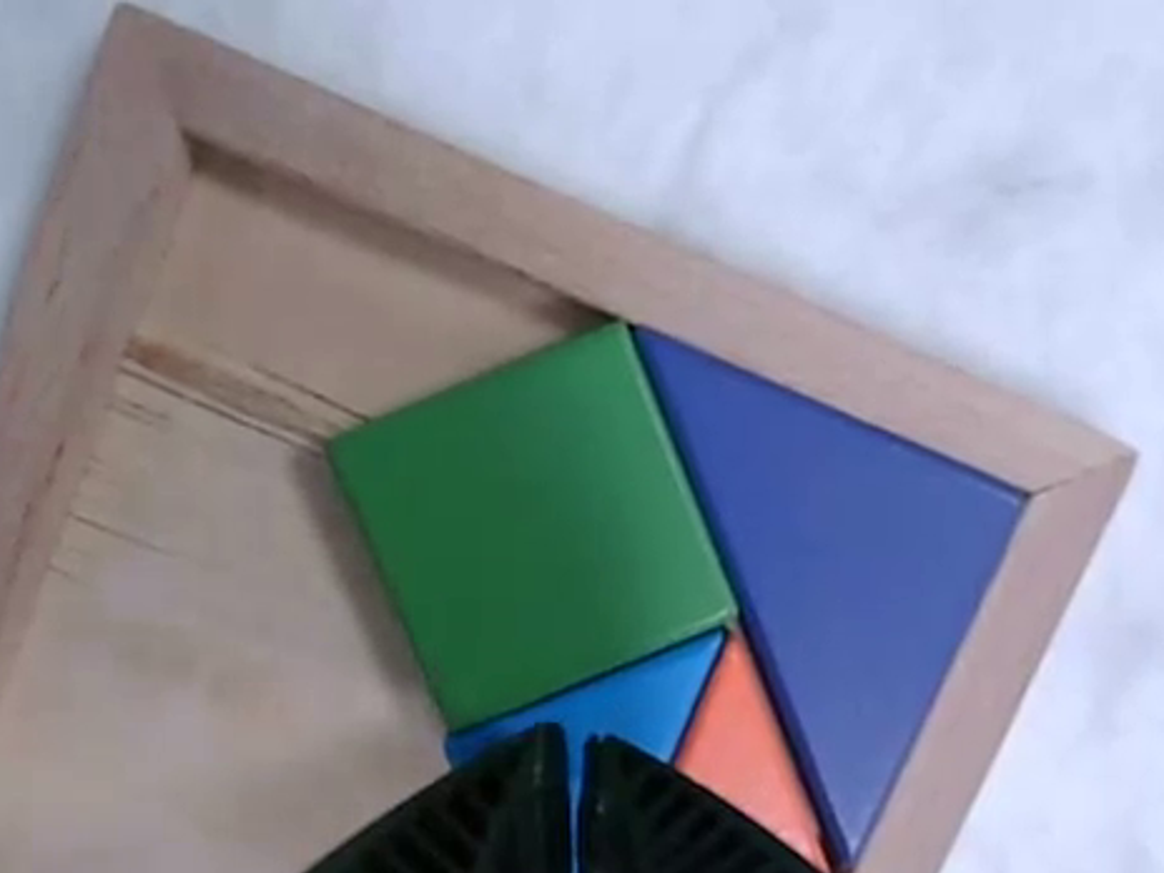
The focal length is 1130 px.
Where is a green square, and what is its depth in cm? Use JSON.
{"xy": [525, 502], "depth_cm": 12.2}
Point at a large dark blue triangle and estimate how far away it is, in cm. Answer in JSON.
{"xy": [859, 540], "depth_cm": 12.4}
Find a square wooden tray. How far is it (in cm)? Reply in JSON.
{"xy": [151, 696], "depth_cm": 13.1}
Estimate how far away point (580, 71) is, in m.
0.125
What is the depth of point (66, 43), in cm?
12.2
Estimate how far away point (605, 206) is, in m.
0.127
